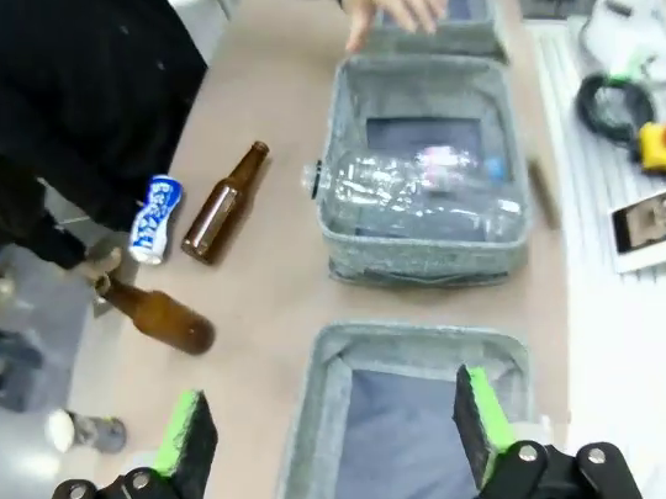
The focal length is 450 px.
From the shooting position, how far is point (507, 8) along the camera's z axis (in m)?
0.70

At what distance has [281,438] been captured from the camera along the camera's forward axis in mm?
483

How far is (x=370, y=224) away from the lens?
18.17 inches

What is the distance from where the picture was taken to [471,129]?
58.7cm

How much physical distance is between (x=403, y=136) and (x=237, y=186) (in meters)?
0.24

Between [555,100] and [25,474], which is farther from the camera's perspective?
[25,474]

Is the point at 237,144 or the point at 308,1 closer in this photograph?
the point at 237,144

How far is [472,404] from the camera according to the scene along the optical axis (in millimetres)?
120

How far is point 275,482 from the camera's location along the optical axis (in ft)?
1.51

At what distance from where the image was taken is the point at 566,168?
678mm

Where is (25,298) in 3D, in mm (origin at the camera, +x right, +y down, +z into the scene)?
(-1609, 240, 1946)

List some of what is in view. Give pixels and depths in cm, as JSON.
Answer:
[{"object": "Bottle basket", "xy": [313, 429], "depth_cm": 44.8}]

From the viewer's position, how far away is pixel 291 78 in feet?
2.42

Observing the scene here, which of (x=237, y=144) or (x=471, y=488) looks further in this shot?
(x=237, y=144)

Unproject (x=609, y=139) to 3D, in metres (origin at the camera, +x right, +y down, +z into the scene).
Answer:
(0.492, -0.200, 0.674)

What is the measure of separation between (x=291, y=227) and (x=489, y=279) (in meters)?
0.27

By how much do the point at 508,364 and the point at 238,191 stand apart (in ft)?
1.35

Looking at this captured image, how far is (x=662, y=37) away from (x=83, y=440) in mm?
1173
